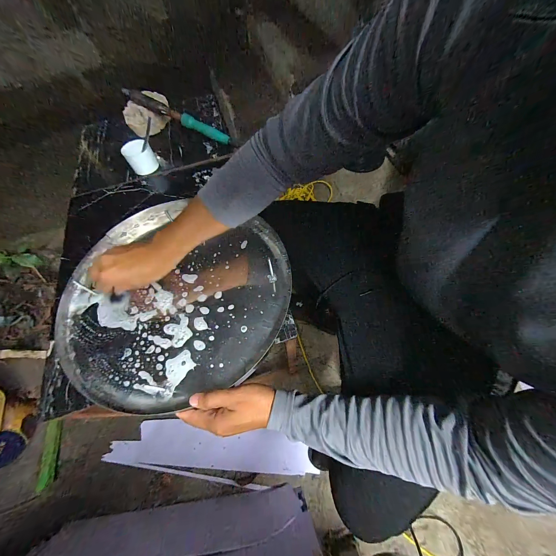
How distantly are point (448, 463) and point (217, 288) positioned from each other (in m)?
0.399

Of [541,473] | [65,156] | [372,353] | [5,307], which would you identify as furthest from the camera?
[65,156]

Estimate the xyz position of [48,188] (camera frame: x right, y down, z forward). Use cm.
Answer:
(-125.7, -49.2, 131.3)

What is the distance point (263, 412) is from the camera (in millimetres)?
316

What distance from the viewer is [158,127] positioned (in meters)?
0.658

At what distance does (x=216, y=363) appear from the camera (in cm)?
37.5

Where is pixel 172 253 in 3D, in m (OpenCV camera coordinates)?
(-0.171, -0.040, 0.388)

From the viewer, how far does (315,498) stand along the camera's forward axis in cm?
75.4

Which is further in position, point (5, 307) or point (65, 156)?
point (65, 156)

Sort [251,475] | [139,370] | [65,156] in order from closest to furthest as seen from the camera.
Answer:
1. [139,370]
2. [251,475]
3. [65,156]

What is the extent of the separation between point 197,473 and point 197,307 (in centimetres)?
69.0

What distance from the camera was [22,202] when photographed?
129.1 cm

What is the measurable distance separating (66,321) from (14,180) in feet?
4.548

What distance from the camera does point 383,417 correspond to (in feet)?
1.051

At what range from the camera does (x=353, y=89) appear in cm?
24.1

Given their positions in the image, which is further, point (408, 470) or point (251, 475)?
point (251, 475)

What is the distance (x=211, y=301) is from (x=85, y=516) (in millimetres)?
895

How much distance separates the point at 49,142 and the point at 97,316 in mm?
1293

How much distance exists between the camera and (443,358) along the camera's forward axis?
0.537 m

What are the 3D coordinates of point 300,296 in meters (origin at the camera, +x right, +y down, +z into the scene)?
(0.092, 0.075, 0.979)

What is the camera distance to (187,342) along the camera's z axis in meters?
0.393

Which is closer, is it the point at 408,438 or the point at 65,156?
the point at 408,438

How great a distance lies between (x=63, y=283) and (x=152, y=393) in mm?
1038
